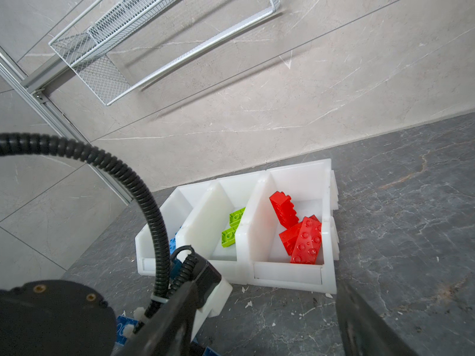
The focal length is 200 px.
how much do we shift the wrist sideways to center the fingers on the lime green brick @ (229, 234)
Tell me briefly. My estimate is 6.9 centimetres to the left.
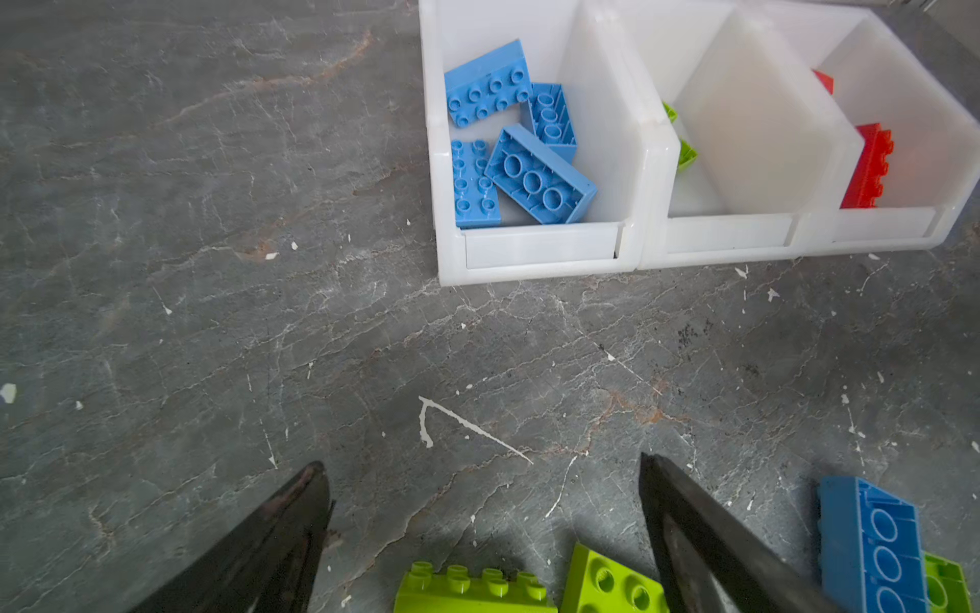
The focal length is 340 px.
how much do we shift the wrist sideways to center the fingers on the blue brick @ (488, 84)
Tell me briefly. My estimate is 0.2 centimetres to the right.
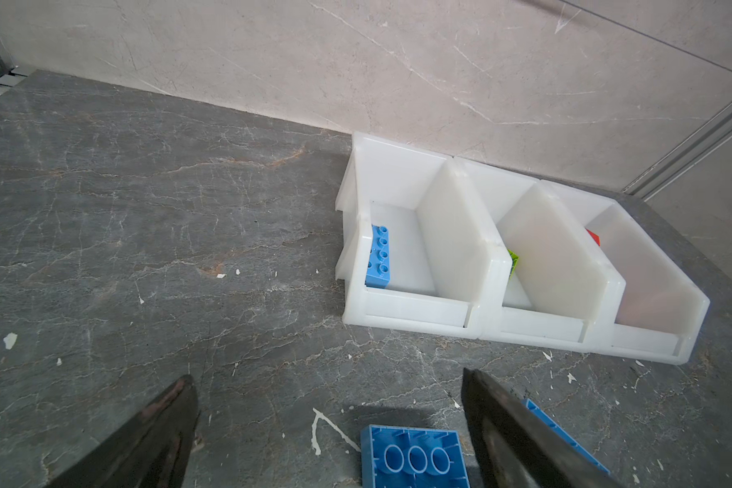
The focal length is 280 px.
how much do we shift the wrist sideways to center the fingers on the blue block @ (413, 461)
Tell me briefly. My estimate is 5.3 centimetres to the right.
